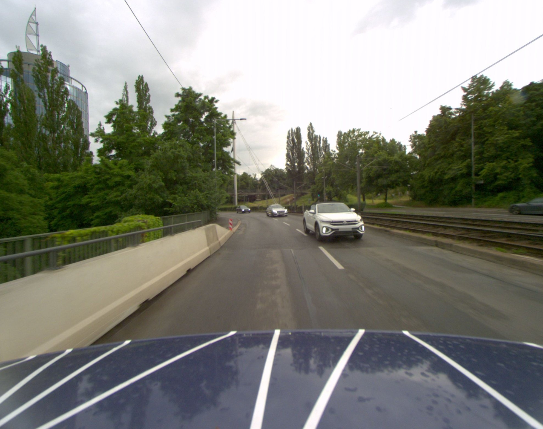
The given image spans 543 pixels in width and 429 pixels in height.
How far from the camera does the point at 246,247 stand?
10.00 meters

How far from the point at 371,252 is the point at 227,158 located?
2795 centimetres

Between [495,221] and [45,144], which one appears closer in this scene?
[495,221]

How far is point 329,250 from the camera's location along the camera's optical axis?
8.32 metres

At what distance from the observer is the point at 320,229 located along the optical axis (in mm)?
10257

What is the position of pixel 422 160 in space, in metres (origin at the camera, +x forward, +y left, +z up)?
(38.11, -23.73, 8.43)

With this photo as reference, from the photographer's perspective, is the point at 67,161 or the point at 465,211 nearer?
the point at 465,211

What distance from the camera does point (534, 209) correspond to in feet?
56.0

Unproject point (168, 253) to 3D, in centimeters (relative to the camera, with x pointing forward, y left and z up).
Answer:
(535, 216, -82)

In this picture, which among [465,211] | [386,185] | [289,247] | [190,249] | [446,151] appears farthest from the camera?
[386,185]

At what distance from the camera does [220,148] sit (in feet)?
124

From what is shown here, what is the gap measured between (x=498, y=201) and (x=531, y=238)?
2132 centimetres

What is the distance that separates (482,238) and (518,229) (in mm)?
4363

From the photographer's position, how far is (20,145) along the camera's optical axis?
3739 cm

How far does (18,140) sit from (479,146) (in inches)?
2718

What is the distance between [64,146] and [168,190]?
33.1 metres

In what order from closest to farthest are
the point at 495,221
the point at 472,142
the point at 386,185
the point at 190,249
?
the point at 190,249
the point at 495,221
the point at 472,142
the point at 386,185

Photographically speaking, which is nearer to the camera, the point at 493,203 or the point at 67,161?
the point at 493,203

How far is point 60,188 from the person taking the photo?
23.4m

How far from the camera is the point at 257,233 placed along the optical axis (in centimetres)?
1445

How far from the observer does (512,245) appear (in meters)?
7.91

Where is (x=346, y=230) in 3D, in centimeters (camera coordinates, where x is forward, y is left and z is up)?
(1028, -314, -68)

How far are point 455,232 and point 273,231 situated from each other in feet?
28.8
